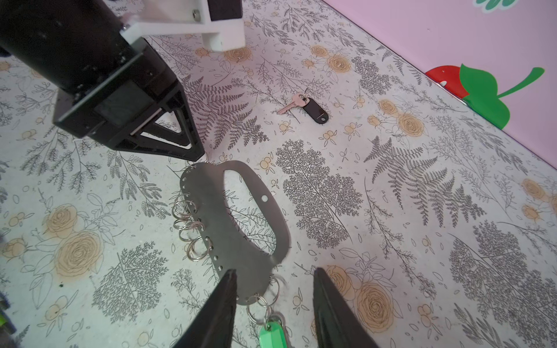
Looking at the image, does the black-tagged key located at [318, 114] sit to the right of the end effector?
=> yes
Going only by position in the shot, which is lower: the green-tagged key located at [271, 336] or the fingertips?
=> the green-tagged key located at [271, 336]
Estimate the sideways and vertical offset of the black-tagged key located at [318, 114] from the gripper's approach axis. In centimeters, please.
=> 6.5 to the right and 2.8 up
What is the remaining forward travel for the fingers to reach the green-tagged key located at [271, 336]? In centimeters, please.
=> 2.9
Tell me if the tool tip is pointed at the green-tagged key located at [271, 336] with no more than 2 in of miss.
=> no
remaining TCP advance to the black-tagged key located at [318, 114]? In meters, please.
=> 0.222
